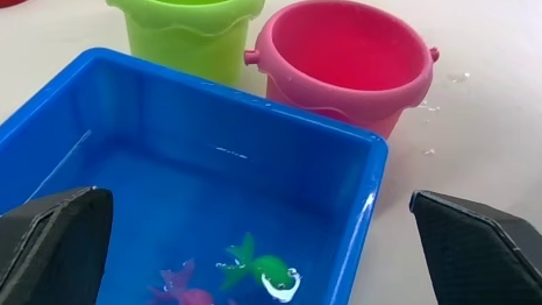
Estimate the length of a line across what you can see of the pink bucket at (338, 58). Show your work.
Real span ~ 11.1 cm
Endpoints: (261, 32), (427, 88)
Span in the image = sqrt((427 - 261)**2 + (88 - 32)**2) = 175 px
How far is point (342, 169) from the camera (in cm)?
25.8
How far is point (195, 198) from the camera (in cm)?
29.5
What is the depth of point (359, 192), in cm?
22.4
